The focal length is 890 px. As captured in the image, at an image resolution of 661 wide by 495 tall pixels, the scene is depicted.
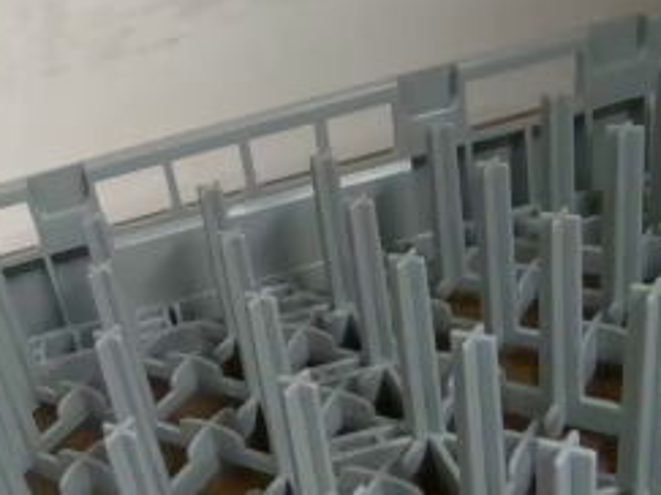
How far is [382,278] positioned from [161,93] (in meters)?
0.263

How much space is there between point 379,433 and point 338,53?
32.5cm

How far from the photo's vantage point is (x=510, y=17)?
638mm

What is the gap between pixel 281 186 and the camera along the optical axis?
45.8cm

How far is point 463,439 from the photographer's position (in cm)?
29.1

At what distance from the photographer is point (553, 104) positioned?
443mm

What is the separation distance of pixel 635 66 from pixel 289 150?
17.9cm

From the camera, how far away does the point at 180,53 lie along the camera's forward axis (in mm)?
579

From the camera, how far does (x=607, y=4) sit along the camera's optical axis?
65.6 centimetres

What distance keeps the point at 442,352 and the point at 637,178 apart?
106mm

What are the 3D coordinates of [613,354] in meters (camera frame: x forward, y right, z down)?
(0.398, 0.114, 0.045)

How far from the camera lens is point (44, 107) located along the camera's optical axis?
1.850 feet

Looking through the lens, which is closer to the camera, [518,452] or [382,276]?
[518,452]

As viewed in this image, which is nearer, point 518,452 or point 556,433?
point 518,452

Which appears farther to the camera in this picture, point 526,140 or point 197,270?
point 526,140

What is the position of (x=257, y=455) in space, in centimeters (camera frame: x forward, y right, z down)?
(34.9, -2.9, 8.3)

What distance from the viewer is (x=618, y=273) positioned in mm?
426

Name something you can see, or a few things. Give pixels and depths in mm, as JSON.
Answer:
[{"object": "grey dishwasher rack", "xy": [354, 447], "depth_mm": 356}]
